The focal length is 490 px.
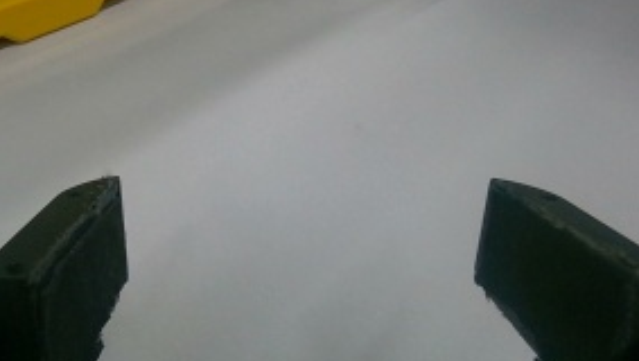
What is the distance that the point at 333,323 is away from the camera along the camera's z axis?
0.170 metres

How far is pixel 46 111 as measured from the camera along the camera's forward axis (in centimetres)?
22.4

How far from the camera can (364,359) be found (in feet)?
0.535

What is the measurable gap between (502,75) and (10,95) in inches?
10.40

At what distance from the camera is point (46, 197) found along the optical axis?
188mm

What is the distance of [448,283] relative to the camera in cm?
18.8

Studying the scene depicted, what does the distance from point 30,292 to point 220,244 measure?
0.126 meters

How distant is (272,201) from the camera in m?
0.203

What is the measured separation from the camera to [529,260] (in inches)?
3.55

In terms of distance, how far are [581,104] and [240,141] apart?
183 mm

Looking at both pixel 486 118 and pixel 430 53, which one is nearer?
pixel 486 118

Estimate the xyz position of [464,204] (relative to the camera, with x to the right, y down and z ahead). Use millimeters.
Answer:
(60, 10, 216)

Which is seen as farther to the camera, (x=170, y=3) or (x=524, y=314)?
(x=170, y=3)

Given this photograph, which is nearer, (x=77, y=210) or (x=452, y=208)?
(x=77, y=210)

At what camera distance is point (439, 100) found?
26.5 cm

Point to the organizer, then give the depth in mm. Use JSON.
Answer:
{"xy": [10, 12], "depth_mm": 243}

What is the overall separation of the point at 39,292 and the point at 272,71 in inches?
8.66

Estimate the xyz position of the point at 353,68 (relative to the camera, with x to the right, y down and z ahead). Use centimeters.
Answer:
(1.8, -6.2, 27.6)
